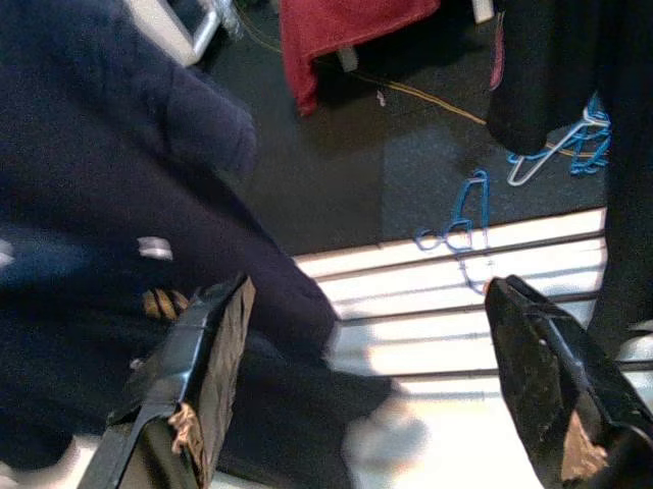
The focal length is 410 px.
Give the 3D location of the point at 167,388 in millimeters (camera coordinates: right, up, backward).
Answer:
(-26, -24, -67)

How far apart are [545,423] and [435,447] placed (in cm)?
71.5

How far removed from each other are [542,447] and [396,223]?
0.893 m

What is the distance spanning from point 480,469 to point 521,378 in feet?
2.268

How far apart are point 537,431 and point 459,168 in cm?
94.4

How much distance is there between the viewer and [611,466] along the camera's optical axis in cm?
6.2

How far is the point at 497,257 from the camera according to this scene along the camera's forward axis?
2.675 feet

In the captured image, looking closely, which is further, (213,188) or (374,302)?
(374,302)

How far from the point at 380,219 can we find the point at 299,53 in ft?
1.813

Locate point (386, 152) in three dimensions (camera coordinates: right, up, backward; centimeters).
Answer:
(15.7, 23.1, -108.8)

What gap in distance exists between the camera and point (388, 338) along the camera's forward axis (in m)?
0.831

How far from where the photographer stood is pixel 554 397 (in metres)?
0.072

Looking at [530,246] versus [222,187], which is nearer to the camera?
[222,187]

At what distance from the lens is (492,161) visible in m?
0.927

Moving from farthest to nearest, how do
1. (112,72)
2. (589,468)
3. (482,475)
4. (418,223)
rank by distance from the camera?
(418,223)
(482,475)
(112,72)
(589,468)

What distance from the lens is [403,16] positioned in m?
1.041

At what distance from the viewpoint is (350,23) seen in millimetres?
1070

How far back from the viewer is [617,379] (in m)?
0.070

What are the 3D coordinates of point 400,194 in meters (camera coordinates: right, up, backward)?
(0.178, 0.110, -0.994)

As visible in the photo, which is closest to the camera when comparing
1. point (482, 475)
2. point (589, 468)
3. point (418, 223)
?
point (589, 468)

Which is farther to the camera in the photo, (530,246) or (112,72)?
(530,246)

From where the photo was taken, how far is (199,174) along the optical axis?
1.375 feet
